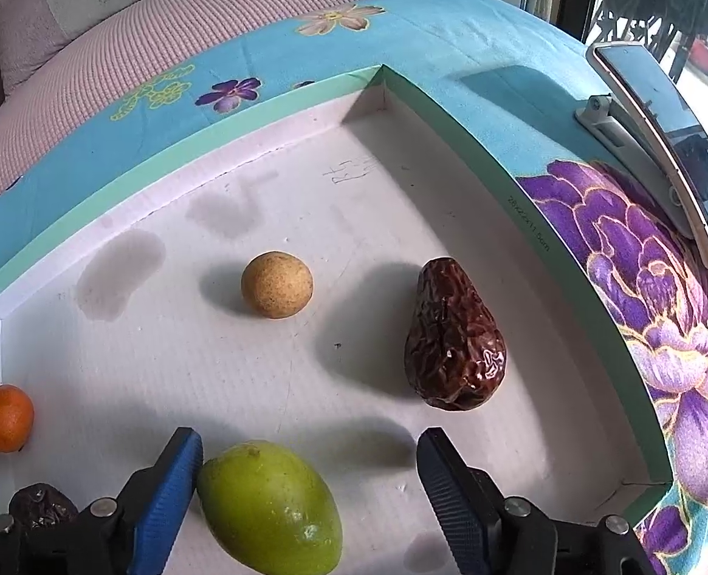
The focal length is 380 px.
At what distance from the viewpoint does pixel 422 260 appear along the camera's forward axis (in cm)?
15.3

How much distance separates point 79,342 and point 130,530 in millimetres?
136

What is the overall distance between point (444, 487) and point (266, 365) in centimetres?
8.1

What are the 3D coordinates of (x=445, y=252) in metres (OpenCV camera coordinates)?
(0.039, -0.015, 0.154)

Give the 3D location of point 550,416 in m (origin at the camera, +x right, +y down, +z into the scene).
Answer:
(0.076, 0.046, 0.122)

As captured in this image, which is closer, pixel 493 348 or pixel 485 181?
pixel 493 348

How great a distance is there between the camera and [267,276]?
129mm

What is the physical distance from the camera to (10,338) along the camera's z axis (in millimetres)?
156

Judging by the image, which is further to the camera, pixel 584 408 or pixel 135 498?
pixel 584 408

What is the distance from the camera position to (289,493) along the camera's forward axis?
0.297ft

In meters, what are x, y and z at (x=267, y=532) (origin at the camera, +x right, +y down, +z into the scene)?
(-0.022, 0.067, 0.084)

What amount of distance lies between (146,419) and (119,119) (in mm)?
246

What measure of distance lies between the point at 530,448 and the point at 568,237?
0.309 ft

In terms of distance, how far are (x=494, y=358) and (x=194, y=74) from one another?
0.296m

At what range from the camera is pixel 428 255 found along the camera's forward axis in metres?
0.154

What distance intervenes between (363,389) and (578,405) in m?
0.087

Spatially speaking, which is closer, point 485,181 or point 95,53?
point 485,181

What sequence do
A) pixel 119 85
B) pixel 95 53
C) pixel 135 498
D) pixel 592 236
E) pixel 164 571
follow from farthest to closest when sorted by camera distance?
pixel 95 53 > pixel 119 85 > pixel 592 236 > pixel 164 571 > pixel 135 498

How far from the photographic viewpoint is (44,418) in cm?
13.3

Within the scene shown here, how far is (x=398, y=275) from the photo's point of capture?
15.1 cm

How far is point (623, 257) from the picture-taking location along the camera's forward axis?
14.4 centimetres

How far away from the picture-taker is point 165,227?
0.174m

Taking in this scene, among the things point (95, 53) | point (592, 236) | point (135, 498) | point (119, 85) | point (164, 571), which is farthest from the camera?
point (95, 53)
